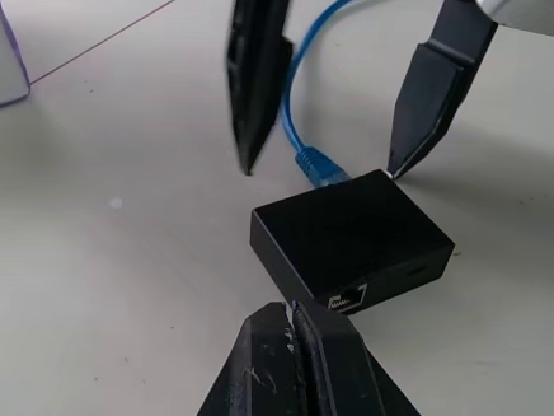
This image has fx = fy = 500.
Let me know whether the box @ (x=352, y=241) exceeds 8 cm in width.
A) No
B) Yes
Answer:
A)
